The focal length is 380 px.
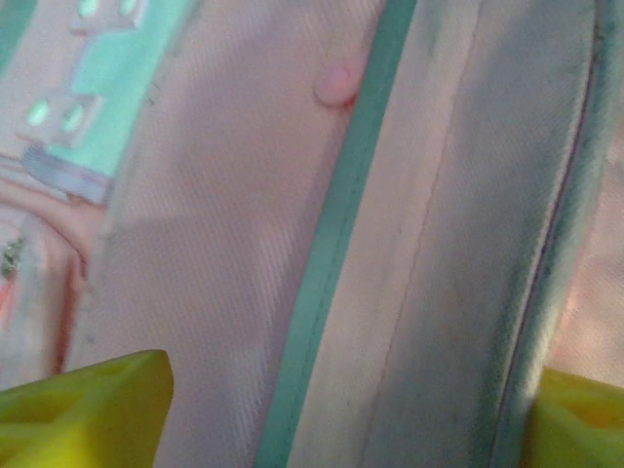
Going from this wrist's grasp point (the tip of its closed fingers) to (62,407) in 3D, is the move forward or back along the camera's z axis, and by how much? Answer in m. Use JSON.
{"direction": "back", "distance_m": 0.023}

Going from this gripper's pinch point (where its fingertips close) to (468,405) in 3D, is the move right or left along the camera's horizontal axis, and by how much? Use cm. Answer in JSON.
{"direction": "right", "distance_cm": 3.0}

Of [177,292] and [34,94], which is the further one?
[34,94]

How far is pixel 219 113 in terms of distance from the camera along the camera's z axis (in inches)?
5.20

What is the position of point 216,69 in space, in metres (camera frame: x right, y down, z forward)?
(-0.034, -0.059, 0.137)

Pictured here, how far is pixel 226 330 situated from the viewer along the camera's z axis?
0.377ft

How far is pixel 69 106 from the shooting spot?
16.7 centimetres

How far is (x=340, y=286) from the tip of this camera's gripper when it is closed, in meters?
0.022

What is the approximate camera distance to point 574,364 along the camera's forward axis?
3.51 inches

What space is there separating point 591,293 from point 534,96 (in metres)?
0.050

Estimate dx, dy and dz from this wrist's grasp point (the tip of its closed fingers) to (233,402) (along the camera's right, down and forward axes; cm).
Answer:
(-2.4, 1.4, 1.5)

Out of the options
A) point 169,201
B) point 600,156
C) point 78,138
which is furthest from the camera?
point 78,138

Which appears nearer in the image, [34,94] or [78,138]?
[78,138]

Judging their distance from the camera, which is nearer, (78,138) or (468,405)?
(468,405)

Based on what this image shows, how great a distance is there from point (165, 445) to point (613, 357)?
0.417ft

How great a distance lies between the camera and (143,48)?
15.9cm

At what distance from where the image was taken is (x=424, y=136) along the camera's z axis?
0.096 metres

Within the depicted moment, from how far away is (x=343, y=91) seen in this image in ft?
0.368

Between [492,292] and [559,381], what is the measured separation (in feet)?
0.067

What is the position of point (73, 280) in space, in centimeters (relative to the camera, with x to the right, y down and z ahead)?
(-9.6, 1.9, 15.1)

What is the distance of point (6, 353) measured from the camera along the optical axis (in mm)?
151

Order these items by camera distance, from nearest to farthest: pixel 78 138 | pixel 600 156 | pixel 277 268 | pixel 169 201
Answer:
pixel 600 156 < pixel 277 268 < pixel 169 201 < pixel 78 138

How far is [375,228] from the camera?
9.7cm

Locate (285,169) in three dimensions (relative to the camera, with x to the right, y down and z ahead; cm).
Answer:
(-0.8, -2.0, 12.0)

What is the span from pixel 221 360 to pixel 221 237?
3.8 centimetres

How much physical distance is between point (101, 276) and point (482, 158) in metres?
0.132

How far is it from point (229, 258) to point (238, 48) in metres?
0.076
